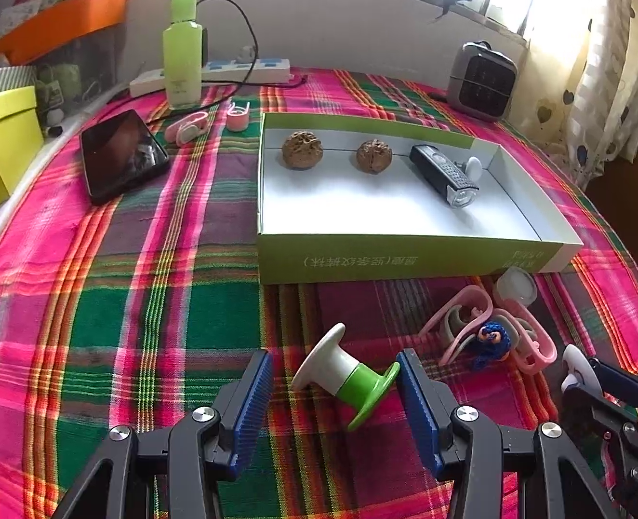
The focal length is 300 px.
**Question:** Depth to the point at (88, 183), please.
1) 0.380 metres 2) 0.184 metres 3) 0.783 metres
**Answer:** 2

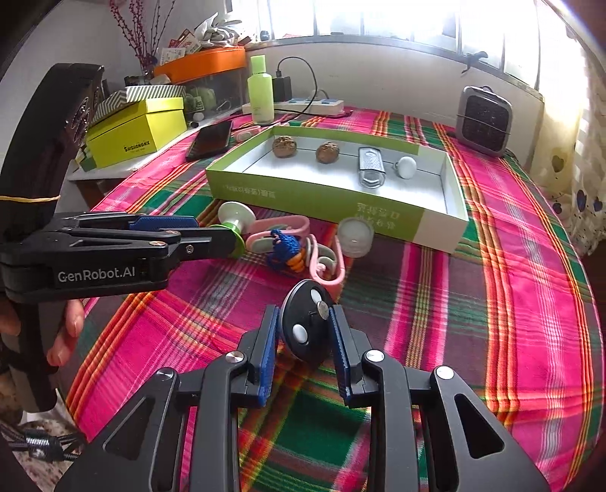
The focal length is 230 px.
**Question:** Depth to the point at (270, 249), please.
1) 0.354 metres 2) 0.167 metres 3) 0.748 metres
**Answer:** 2

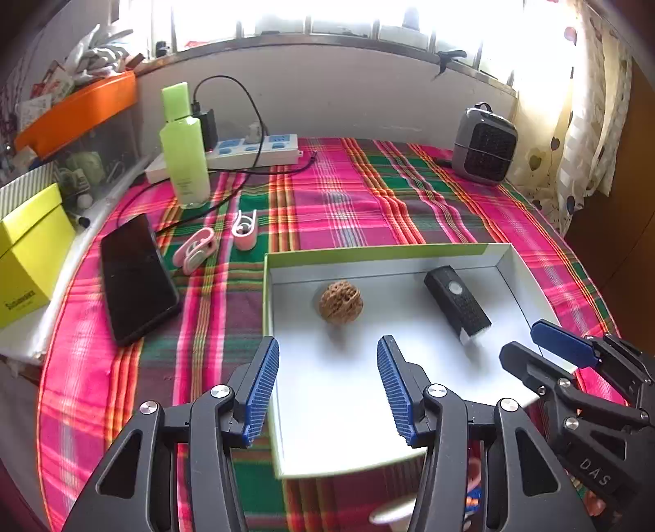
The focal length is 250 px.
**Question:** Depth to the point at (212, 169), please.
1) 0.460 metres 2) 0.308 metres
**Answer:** 2

